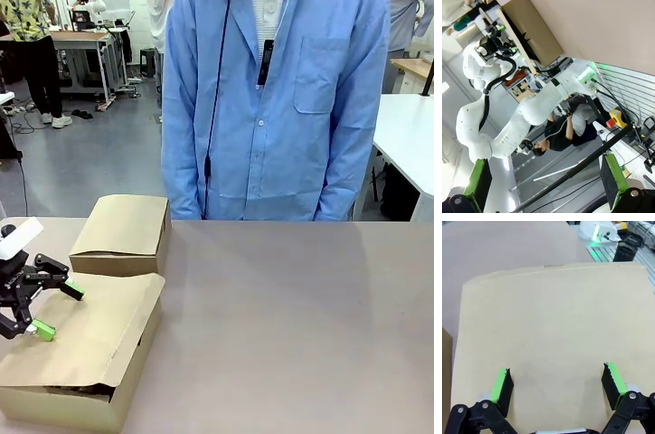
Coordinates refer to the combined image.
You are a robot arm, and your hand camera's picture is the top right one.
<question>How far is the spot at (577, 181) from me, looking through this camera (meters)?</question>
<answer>Roughly 3.560 meters.</answer>
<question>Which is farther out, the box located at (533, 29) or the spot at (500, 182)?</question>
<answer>It would be the spot at (500, 182).</answer>
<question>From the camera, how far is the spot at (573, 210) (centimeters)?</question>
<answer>It's about 344.0 centimeters away.</answer>
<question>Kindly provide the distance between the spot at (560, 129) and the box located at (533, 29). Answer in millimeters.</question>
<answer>approx 2354 millimeters</answer>
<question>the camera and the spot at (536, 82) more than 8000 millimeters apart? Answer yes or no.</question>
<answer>no</answer>
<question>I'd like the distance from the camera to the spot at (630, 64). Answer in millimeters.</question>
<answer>Roughly 353 millimeters.</answer>
